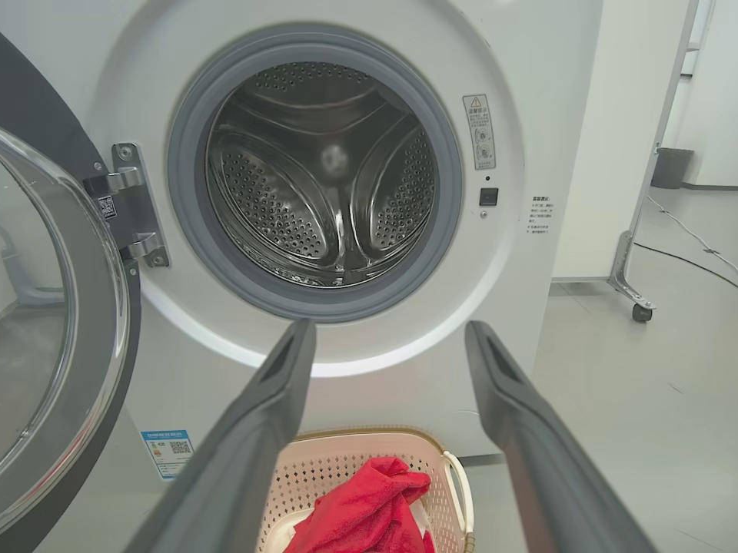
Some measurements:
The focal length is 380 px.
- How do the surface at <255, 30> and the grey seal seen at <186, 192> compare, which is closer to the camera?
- The surface at <255, 30>
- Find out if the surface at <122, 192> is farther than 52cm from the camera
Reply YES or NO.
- NO
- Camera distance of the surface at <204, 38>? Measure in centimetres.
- 35.2cm
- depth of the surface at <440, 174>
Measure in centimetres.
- 38.7cm
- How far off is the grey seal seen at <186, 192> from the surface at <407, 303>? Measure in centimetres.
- 27.6cm
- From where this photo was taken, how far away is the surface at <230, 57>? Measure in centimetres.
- 36.8cm
